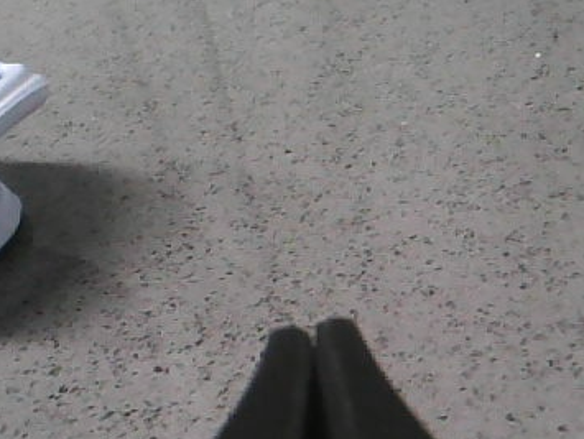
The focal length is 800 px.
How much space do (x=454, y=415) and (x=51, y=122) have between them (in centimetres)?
26.7

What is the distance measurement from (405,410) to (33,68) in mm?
423

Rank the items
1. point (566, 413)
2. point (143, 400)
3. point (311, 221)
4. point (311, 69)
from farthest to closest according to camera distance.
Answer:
point (311, 69)
point (311, 221)
point (143, 400)
point (566, 413)

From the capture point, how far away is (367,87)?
0.376 meters

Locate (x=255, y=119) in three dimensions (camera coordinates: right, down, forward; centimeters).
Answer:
(-1.7, -4.7, 37.4)

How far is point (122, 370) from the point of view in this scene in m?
0.272

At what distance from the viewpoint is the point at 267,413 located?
0.293 ft

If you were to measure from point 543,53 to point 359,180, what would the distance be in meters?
0.117

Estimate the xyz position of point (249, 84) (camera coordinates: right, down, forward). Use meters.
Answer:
(-0.022, -0.068, 0.402)

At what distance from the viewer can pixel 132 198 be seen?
1.136 ft

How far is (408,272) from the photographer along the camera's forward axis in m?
0.278

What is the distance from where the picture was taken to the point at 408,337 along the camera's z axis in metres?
0.256

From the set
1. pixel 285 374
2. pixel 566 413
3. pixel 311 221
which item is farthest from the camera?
pixel 311 221

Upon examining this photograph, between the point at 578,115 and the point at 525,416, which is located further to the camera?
the point at 578,115

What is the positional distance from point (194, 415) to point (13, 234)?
0.138m

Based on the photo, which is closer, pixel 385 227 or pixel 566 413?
pixel 566 413

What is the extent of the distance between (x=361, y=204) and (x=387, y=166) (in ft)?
0.081

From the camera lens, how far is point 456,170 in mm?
315

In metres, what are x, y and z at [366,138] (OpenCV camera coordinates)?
(0.032, -0.035, 0.345)

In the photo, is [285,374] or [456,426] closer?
[285,374]

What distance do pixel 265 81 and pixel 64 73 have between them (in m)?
0.126

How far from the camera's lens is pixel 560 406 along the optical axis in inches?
8.93

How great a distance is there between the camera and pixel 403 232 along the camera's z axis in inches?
11.59
